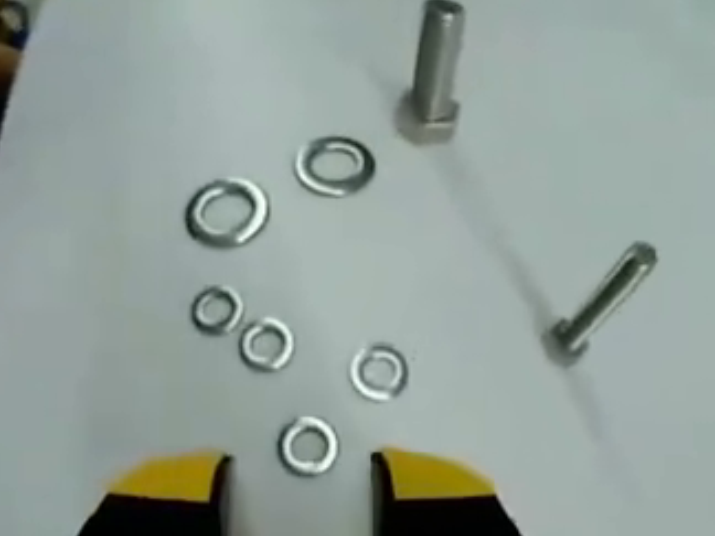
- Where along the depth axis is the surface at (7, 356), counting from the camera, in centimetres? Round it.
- 15 centimetres
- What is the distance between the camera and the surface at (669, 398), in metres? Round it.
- 0.15 metres
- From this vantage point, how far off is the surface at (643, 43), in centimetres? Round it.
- 32 centimetres
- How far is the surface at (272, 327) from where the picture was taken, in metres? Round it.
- 0.16 metres
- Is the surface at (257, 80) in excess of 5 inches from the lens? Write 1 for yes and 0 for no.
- 1
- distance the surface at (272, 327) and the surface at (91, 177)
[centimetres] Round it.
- 13 centimetres
